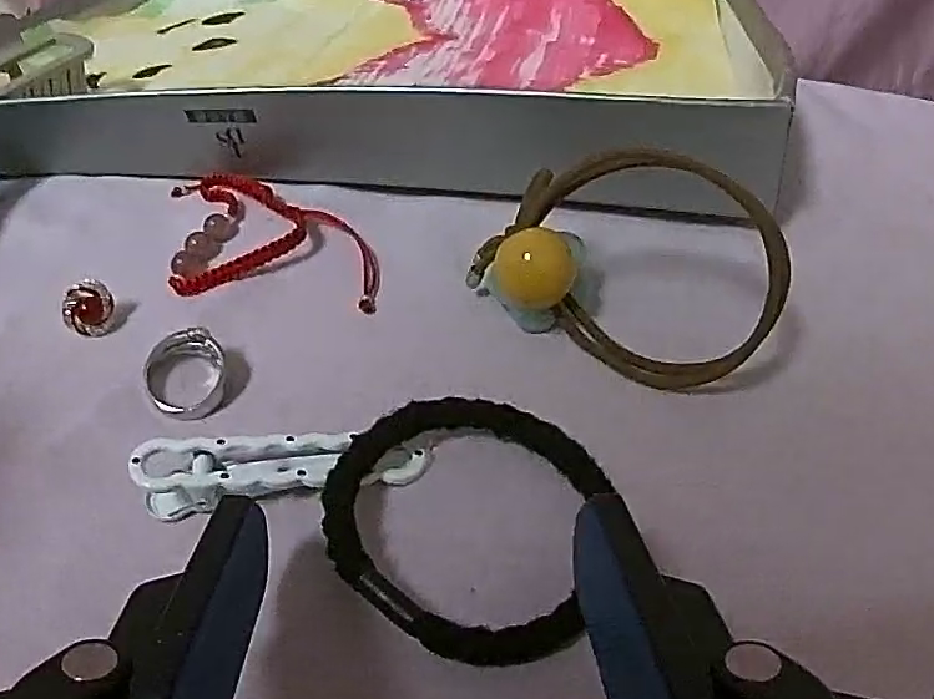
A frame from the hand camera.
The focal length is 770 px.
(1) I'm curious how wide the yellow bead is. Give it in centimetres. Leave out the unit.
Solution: 1.9
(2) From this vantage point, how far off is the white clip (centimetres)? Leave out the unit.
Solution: 14.6
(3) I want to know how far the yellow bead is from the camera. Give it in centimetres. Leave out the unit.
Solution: 16.6
